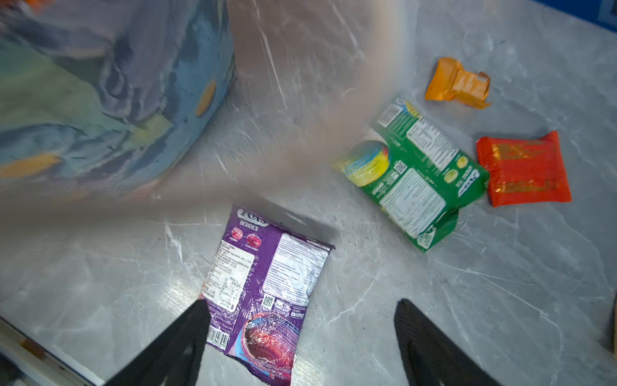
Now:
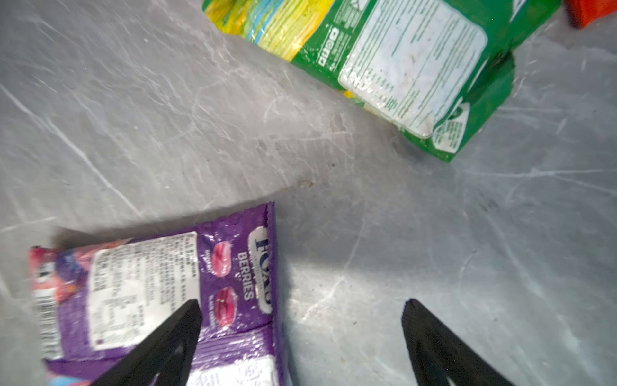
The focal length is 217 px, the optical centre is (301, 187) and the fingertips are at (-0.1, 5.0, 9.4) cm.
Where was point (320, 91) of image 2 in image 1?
[368, 202]
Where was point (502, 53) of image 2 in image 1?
[454, 209]
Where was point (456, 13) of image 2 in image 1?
[433, 190]
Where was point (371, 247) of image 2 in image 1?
[379, 287]
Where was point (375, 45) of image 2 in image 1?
[398, 194]
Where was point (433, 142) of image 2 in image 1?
[417, 241]
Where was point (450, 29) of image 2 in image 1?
[430, 195]
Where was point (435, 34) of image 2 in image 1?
[423, 196]
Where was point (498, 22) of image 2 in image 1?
[451, 197]
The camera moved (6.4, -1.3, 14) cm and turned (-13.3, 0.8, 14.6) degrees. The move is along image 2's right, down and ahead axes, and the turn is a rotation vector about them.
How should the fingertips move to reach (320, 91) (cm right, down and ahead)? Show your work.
Same point in image 1: (368, 202)
Lens distortion: small, but non-square pixels can throw off triangulation
Depth by eye ~ 13.7 cm
Right of the camera ~ 1.2 cm
Down from the camera ~ -5.6 cm
Offset = (right, down, depth) - fingertips = (1.2, -5.6, 13.7) - (-0.1, 5.0, 9.4) = (1.3, -10.6, 4.3) cm
Between the fingers? no
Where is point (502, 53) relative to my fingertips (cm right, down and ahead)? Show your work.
Same point in image 1: (454, 209)
Lens distortion: small, but non-square pixels can throw off triangulation
Depth by eye ~ 11.7 cm
Right of the camera ~ 10.9 cm
Down from the camera ~ -6.7 cm
Offset = (right, down, depth) - fingertips = (10.9, -6.7, 11.7) - (-0.1, 5.0, 9.4) = (11.0, -11.7, 2.3) cm
Between the fingers? no
